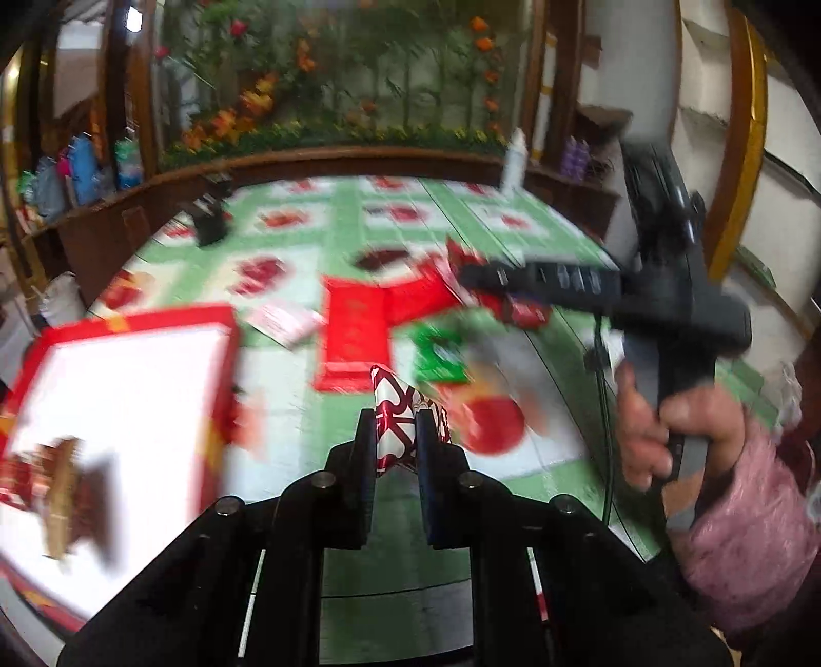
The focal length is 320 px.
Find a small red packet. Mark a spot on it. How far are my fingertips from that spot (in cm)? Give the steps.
Where the fingertips would meet: at (394, 419), depth ≈ 13.1 cm
Small red packet: at (354, 339), depth ≈ 24.3 cm
Ahead = object depth - fingertip depth = 24.3 - 13.1 = 11.2 cm
Right of the fingertips ≈ -3.1 cm
Down from the fingertips ≈ -3.3 cm
Distance = √(ahead² + right² + down²) = √(11.2² + (-3.1)² + (-3.3)²) = 12.1 cm
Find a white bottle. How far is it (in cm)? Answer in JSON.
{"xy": [517, 149], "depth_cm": 59.5}
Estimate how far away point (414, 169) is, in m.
1.251
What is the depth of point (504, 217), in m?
0.553
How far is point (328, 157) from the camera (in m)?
1.151
